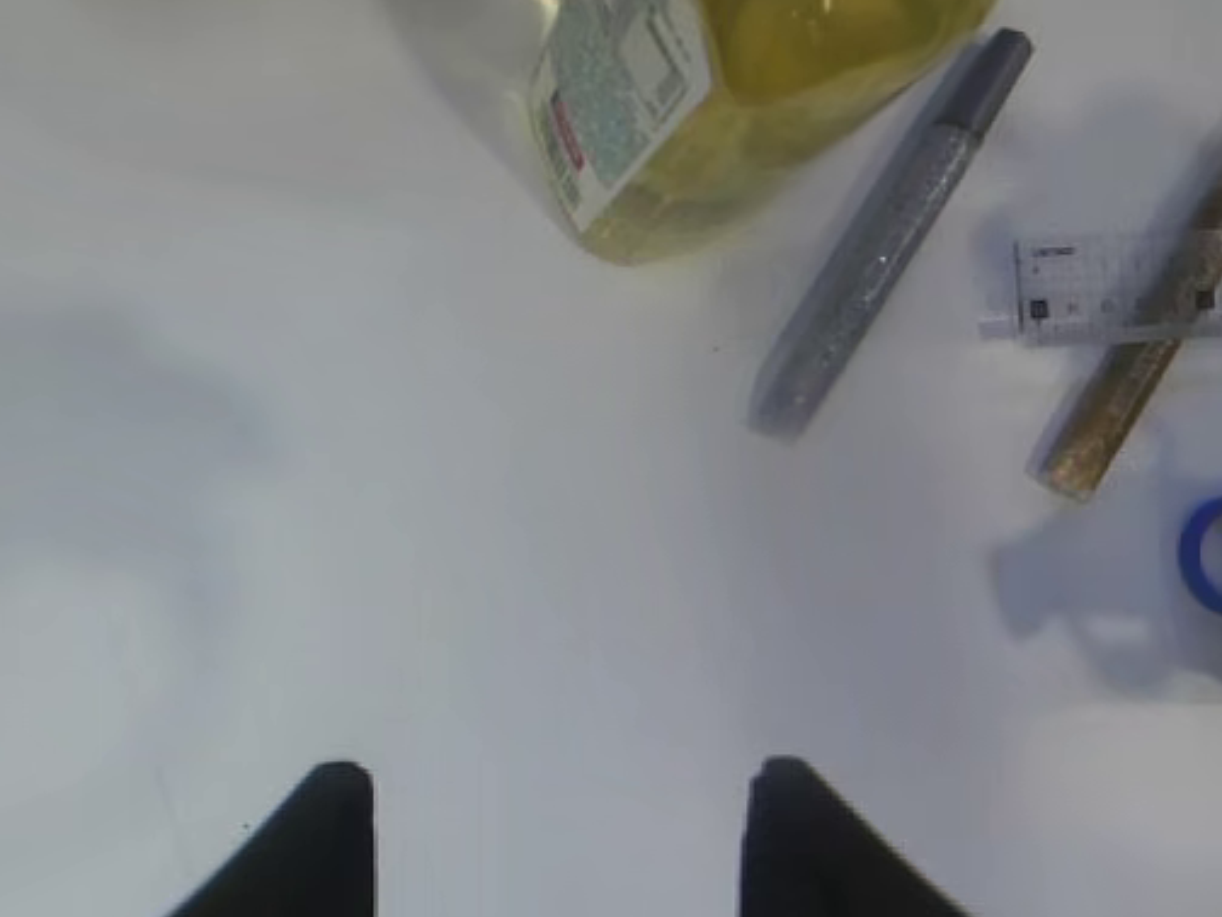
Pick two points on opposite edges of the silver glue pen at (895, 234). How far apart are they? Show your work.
Physical span ≈ 2.0 cm
Opposite edges: (857, 211), (917, 248)
Apparent span = √((917 - 857)² + (248 - 211)²) = 70 px
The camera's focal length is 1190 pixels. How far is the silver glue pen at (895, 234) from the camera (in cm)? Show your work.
Depth = focal length · physical span / apparent span = 1190 · 2.0 / 70 = 34.0 cm
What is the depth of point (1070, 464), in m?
0.339
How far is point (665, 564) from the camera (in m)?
0.322
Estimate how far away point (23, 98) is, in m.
0.299
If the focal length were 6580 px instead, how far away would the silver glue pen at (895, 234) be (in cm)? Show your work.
Depth = focal length · physical span / apparent span = 6580 · 2.0 / 70 = 188.0 cm
